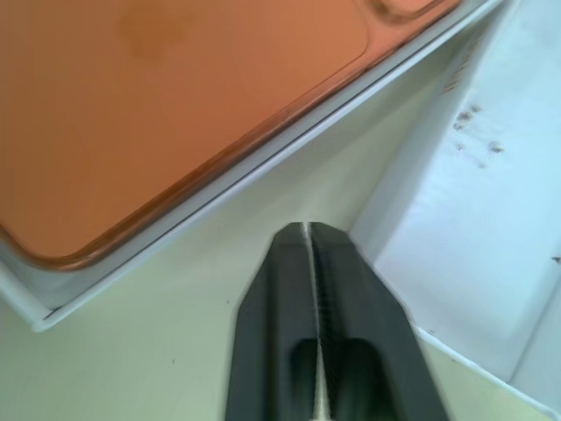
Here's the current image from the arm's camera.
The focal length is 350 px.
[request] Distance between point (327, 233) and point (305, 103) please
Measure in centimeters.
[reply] 4.5
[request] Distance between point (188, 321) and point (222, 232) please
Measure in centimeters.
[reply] 3.2
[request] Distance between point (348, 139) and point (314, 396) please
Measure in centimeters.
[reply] 9.1
